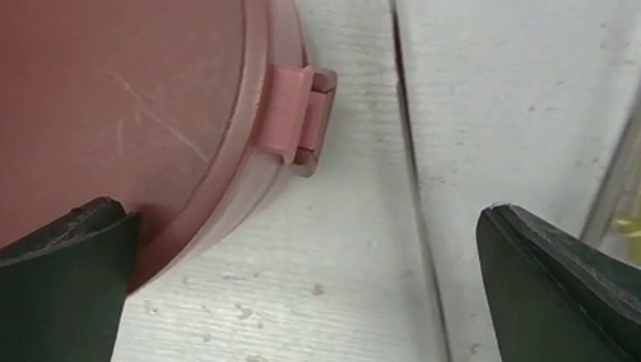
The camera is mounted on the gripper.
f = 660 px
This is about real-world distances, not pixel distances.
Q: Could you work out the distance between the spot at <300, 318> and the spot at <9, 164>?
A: about 18.7 cm
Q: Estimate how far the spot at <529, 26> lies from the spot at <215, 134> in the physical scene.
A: about 20.3 cm
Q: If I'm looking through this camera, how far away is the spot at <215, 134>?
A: about 15.4 cm
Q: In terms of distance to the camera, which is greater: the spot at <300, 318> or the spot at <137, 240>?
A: the spot at <300, 318>
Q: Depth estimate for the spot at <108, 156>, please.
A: about 15.7 cm
